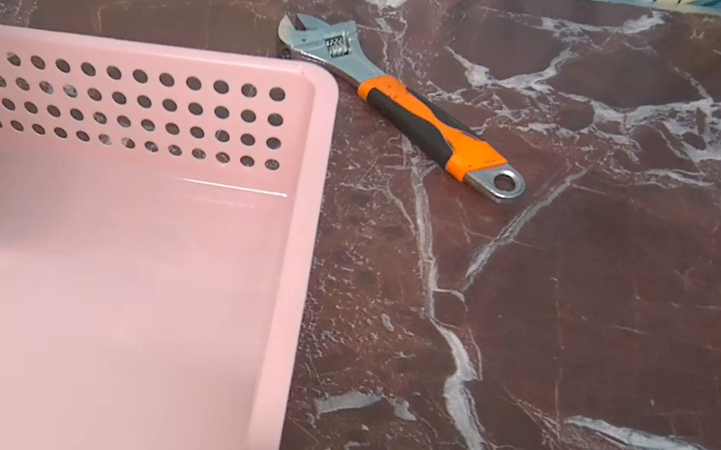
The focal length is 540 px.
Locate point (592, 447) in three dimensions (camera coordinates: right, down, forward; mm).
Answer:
(106, 102, 288)

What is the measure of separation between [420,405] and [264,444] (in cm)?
12.5

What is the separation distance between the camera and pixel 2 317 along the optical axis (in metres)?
0.258

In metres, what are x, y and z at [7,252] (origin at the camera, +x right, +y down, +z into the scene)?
(-0.205, 0.012, 0.281)

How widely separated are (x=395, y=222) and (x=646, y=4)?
31.8 centimetres

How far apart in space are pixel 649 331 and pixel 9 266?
0.353 metres

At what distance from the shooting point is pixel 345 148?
1.231ft

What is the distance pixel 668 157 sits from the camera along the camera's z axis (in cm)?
41.2

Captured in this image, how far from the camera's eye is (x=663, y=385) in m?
0.316

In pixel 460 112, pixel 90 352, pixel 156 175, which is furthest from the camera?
pixel 460 112

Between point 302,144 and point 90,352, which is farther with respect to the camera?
point 302,144

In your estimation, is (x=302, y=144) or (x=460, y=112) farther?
(x=460, y=112)

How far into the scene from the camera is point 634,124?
1.396 feet

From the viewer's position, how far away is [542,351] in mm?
314

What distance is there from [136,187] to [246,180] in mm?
69

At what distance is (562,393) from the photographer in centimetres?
30.2

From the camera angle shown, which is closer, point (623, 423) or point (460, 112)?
point (623, 423)

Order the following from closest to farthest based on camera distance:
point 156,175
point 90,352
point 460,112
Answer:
1. point 90,352
2. point 156,175
3. point 460,112

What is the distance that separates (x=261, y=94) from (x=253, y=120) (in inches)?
0.72

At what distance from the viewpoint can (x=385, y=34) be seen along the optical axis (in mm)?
447

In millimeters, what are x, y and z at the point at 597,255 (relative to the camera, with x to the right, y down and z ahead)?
(127, 20, 358)

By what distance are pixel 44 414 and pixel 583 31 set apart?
0.443 meters

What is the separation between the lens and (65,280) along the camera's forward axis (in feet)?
0.914
